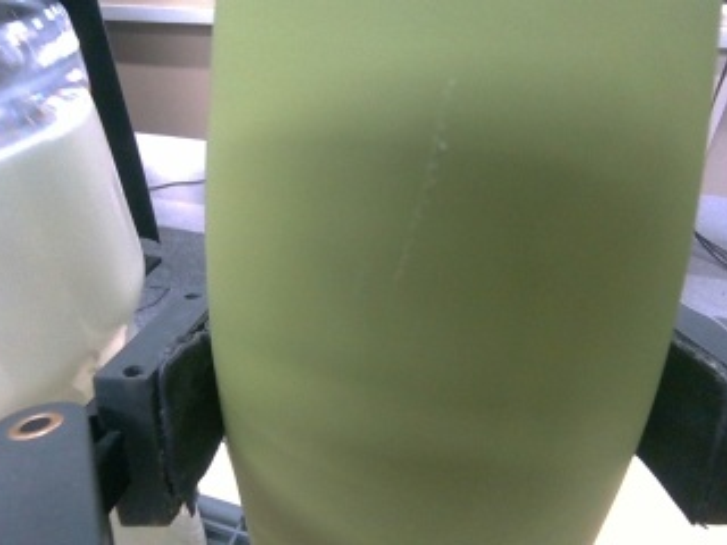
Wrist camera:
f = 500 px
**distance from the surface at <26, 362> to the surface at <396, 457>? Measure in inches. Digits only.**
3.2

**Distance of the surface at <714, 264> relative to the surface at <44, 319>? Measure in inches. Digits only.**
74.9

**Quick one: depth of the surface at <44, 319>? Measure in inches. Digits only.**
4.0

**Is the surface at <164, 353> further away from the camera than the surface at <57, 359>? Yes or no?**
no

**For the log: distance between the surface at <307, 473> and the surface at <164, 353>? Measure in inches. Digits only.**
1.1

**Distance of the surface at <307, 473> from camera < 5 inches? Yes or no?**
yes

